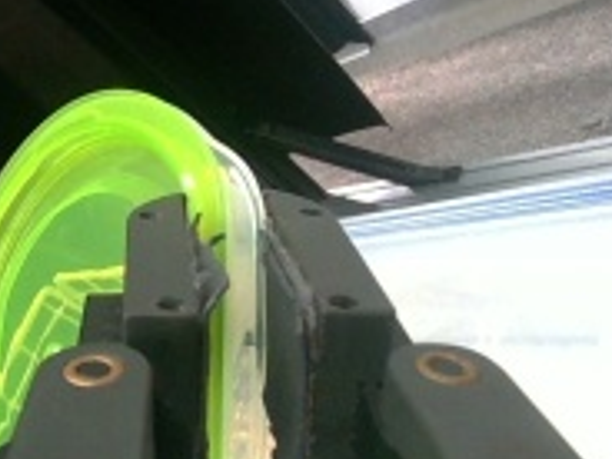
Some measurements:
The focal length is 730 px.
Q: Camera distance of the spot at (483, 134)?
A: ~1.6 m.
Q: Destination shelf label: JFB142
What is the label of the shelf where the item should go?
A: The destination shelf label is JFB142.
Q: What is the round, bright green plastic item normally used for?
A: Holding or covering things
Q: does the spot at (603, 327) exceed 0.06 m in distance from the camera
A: Yes.
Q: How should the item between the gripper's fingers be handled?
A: Hold it by its rim with a gentle grip so the plastic doesn't bend or crack.
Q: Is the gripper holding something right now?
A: Yes, it is.
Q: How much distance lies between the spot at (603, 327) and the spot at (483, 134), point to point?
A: ~1.5 m.
